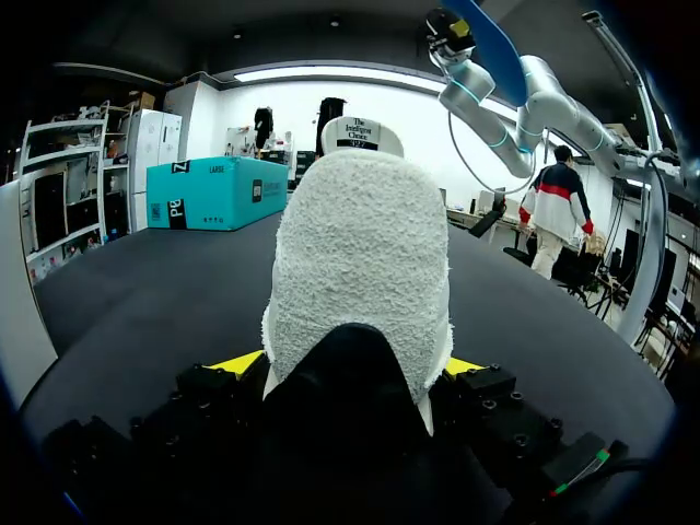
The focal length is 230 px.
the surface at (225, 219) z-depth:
16.5 inches
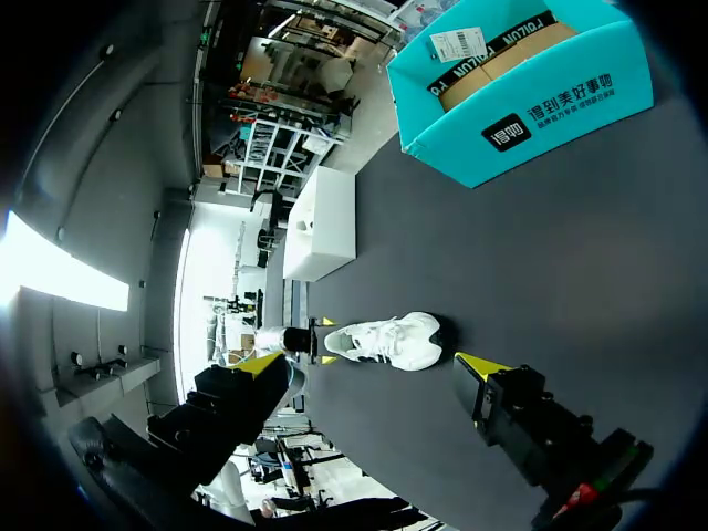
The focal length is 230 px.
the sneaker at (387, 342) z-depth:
15.3 inches
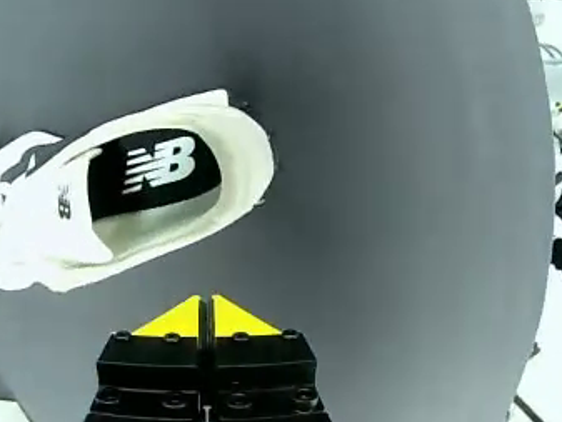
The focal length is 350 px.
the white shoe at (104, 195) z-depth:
8.5 inches
